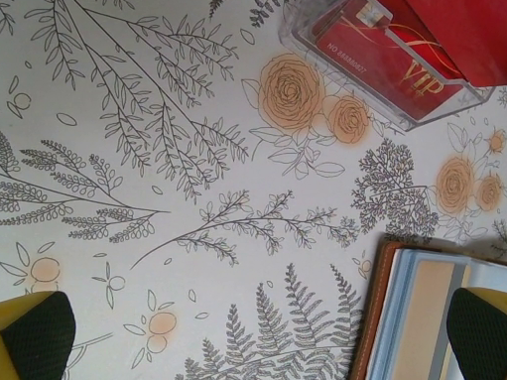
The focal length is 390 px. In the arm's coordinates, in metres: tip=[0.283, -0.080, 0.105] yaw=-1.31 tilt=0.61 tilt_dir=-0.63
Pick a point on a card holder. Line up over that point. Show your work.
Card holder: pixel (384, 324)
Where the gripper would land: (160, 229)
Error right in the image ~ 0.132 m
Error up in the image ~ -0.076 m
Image right, in the arm's axes = (cos(yaw), sin(yaw)) = (cos(-1.31), sin(-1.31)) = (0.258, -0.966)
Image up, in the arm's axes = (-sin(yaw), cos(yaw)) = (0.966, 0.258)
Move = error right * image right + error up * image up = 0.132 * (0.258, -0.966) + (-0.076) * (0.966, 0.258) = (-0.039, -0.147) m
Goal = tip + move = (0.283, -0.080) + (-0.039, -0.147) = (0.244, -0.227) m
Distance to move = sqrt((-0.039)**2 + (-0.147)**2) = 0.152 m
Lined up to begin with (within 0.02 m)? 0.152 >= 0.02, so no
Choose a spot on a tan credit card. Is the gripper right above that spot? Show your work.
Tan credit card: pixel (425, 324)
Where the gripper would land: (160, 229)
Error right in the image ~ 0.166 m
Error up in the image ~ -0.084 m
Image right, in the arm's axes = (cos(yaw), sin(yaw)) = (cos(-1.31), sin(-1.31)) = (0.258, -0.966)
Image up, in the arm's axes = (-sin(yaw), cos(yaw)) = (0.966, 0.258)
Move = error right * image right + error up * image up = 0.166 * (0.258, -0.966) + (-0.084) * (0.966, 0.258) = (-0.038, -0.182) m
Goal = tip + move = (0.283, -0.080) + (-0.038, -0.182) = (0.245, -0.262) m
Distance to move = sqrt((-0.038)**2 + (-0.182)**2) = 0.186 m
Lined up (within 0.02 m)? 0.186 >= 0.02, so no
